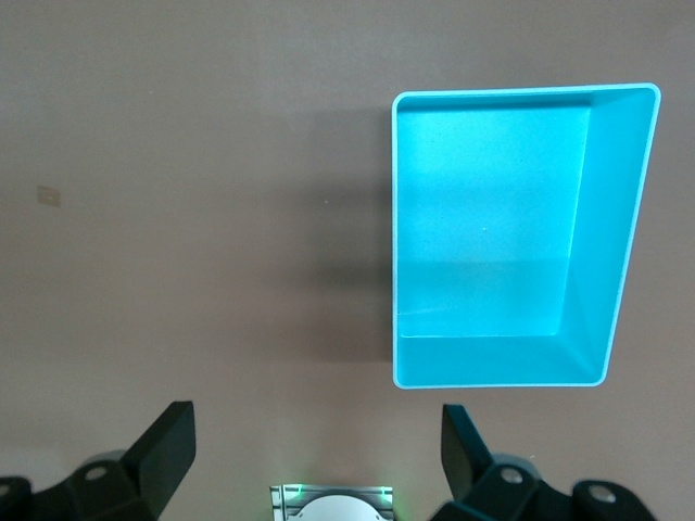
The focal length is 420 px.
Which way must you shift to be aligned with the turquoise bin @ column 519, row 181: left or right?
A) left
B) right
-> B
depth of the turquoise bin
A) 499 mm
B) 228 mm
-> A
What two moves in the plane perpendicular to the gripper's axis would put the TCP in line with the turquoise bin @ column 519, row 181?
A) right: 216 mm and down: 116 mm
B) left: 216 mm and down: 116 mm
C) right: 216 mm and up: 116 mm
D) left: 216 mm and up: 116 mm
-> C
